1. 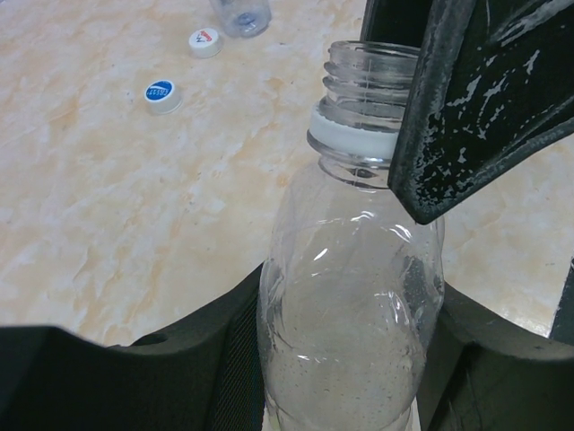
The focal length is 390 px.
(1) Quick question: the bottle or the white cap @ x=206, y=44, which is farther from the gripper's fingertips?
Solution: white cap
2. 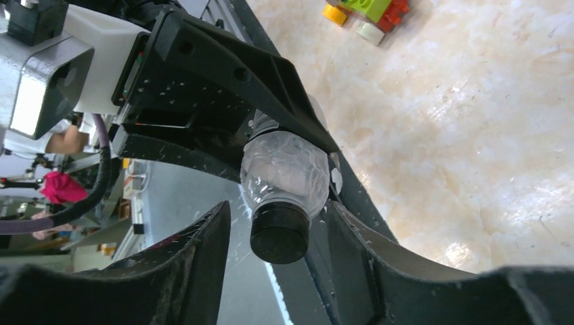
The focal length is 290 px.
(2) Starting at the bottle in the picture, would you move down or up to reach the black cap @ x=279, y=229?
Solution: down
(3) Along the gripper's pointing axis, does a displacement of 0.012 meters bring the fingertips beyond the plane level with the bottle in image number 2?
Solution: No.
